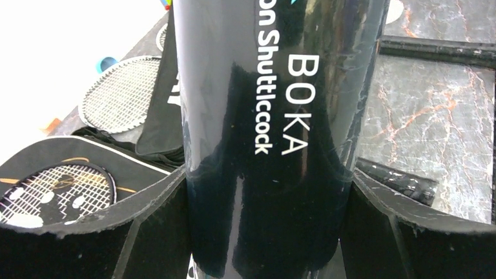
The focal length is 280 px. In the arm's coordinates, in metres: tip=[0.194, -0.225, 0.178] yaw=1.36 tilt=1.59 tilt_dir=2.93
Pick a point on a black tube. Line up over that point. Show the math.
Black tube: pixel (490, 55)
Going straight down, the gripper lands at: (268, 164)
Gap right in the picture ≈ 0.229 m
Gap up in the picture ≈ 0.197 m
Picture right, in the arm's axes = (cos(yaw), sin(yaw)) = (cos(1.36), sin(1.36)) = (0.209, 0.978)
Picture up, in the arm's axes = (-sin(yaw), cos(yaw)) = (-0.978, 0.209)
Move = gap right * picture right + gap up * picture up = 0.229 * (0.209, 0.978) + 0.197 * (-0.978, 0.209) = (-0.145, 0.265) m
Target = tip + move = (0.194, -0.225) + (-0.145, 0.265) = (0.049, 0.040) m
Length of the move = sqrt((-0.145)^2 + 0.265^2) = 0.302 m
Already lined up (within 0.02 m)? 0.302 >= 0.02, so no
